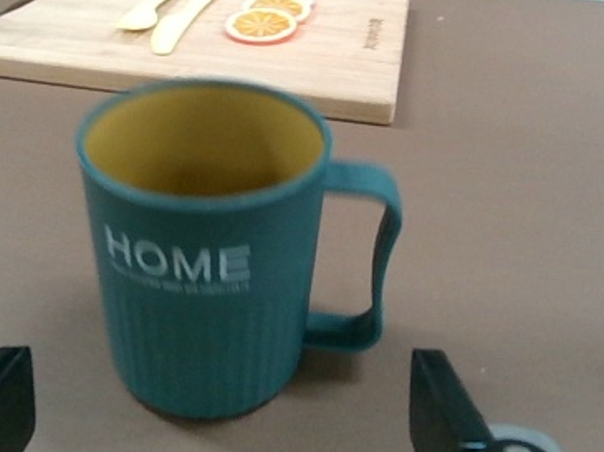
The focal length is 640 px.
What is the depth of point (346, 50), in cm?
47.6
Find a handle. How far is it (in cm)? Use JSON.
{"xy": [335, 333], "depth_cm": 24.8}
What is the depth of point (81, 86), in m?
0.452
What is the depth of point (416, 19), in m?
0.588
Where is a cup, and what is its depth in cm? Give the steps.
Location: (210, 176)
Edge pixels: (222, 79), (274, 395)
Size in the image = √((274 − 222)² + (395 − 79)²) = 320 px
Physical size ≈ 11.3 cm
Depth = focal length × physical size ÷ size in the image = 640 × 11.3 ÷ 320 = 22.6 cm
